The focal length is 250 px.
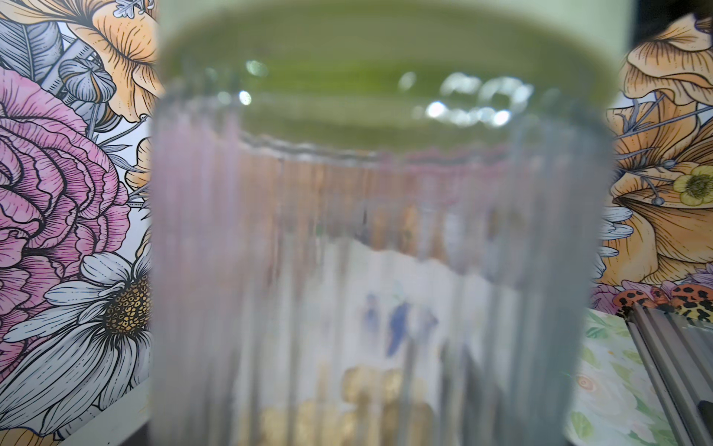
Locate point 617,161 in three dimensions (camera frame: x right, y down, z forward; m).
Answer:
(0.532, -0.100, 0.494)

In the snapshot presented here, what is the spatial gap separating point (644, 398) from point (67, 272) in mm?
841

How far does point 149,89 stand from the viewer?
387 millimetres

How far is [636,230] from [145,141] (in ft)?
3.011

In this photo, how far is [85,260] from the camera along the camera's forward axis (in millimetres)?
351

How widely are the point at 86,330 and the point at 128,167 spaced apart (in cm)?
22.9

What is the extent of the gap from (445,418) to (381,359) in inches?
2.74

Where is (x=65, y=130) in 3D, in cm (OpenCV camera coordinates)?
(-36.2, -10.2, 31.9)

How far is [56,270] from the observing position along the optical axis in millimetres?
328

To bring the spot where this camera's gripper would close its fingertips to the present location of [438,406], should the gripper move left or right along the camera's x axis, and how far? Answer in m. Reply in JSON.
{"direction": "right", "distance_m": 0.071}

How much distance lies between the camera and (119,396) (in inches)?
16.05

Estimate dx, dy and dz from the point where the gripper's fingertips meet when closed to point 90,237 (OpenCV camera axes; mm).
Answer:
(-364, -22, 256)

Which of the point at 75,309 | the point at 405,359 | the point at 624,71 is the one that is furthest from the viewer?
the point at 624,71

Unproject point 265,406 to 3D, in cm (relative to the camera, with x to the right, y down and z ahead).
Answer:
(-6.8, 14.7, 20.6)

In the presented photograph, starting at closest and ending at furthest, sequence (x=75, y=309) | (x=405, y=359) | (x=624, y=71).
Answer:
(x=405, y=359)
(x=75, y=309)
(x=624, y=71)

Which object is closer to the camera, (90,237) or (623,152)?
(90,237)

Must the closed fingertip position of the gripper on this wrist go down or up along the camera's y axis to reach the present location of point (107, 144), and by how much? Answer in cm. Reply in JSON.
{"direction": "up", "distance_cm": 14.5}

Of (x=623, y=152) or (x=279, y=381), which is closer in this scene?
(x=279, y=381)

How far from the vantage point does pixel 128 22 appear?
35.8 centimetres

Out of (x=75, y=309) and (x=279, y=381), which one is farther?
(x=75, y=309)

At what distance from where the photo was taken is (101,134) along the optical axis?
34.8 centimetres

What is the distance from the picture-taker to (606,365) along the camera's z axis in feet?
1.378

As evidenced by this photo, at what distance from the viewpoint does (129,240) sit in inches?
15.40

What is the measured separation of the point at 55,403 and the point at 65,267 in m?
0.179

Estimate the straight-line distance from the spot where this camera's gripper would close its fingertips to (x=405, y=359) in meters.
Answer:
0.122

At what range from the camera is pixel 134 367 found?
0.420 m

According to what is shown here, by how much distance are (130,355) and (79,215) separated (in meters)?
0.229
